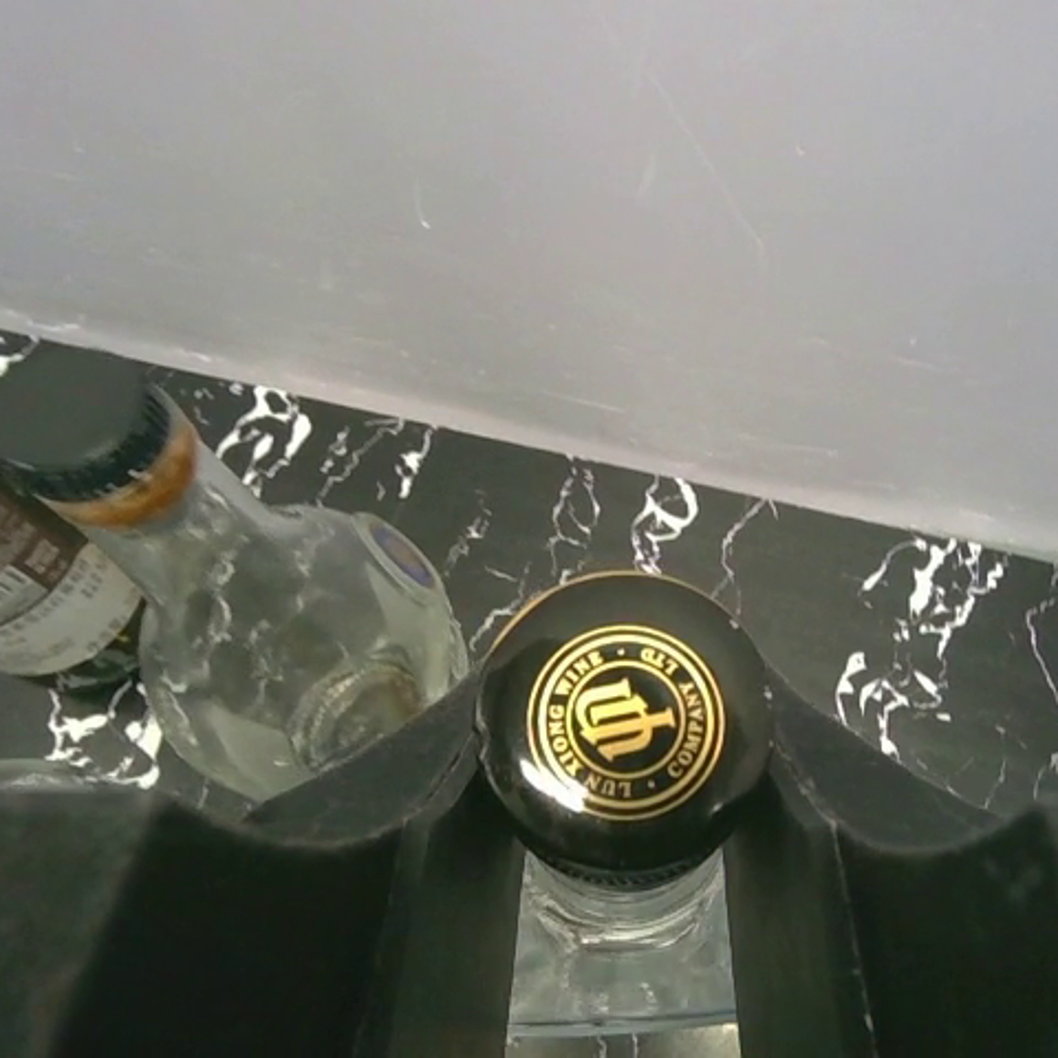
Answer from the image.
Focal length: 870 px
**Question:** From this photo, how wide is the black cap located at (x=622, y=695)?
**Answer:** 3.2 centimeters

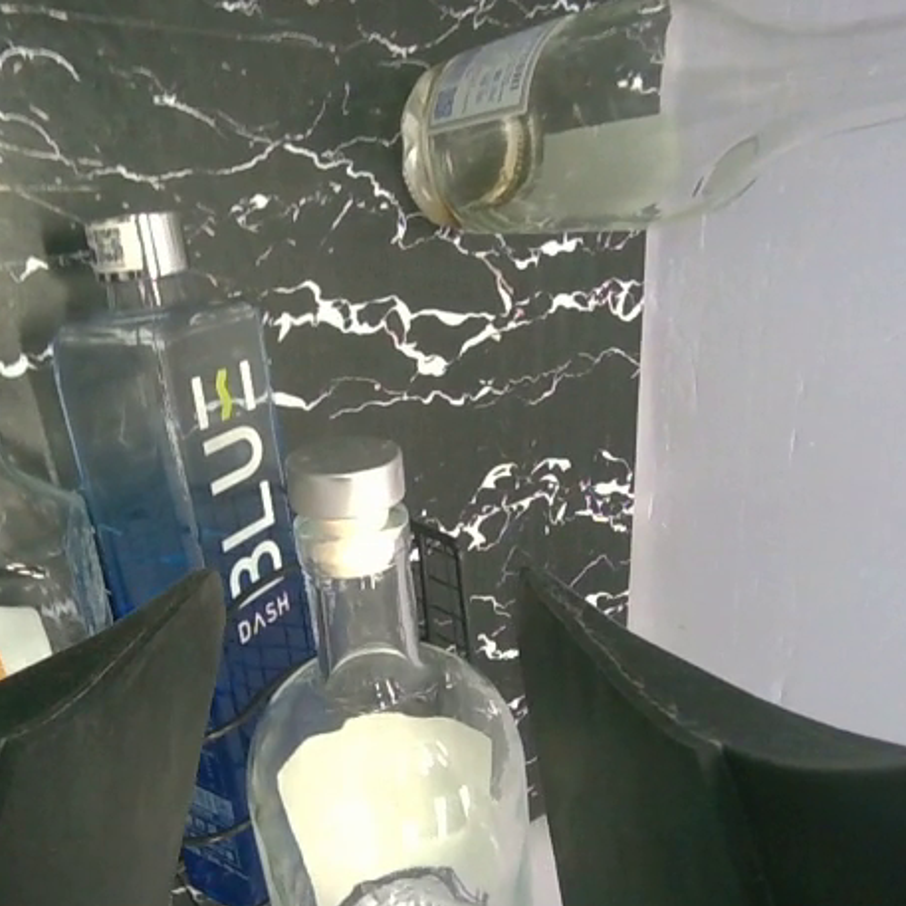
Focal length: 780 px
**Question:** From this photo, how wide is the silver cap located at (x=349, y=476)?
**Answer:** 3.2 centimeters

